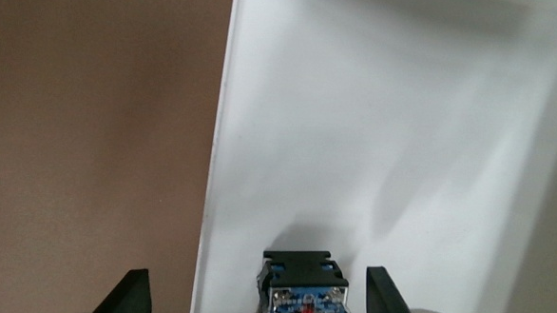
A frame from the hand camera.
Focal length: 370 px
Query: Operator here: in the gripper camera, should I jog up or down to aim at the drawer located at (385,101)? Answer in a sentence.
Result: Per the wrist feed, pointing the jaws at the drawer located at (385,101) needs a move up.
Query: is the button located at (302,311) left of the jaws
Write 1 for yes and 0 for no.
Result: 0
Query: How far to the left or right of where the gripper is pointing is the drawer located at (385,101)? Roughly is fine. Answer in a sentence.
Result: Relative to the jaws, the side-to-side position of the drawer located at (385,101) is 0.06 metres to the right.
Query: How far away from the viewer does the button located at (302,311) sit? Roughly is fine. Answer in a sentence.
Result: From the lens, the button located at (302,311) is about 0.15 metres away.
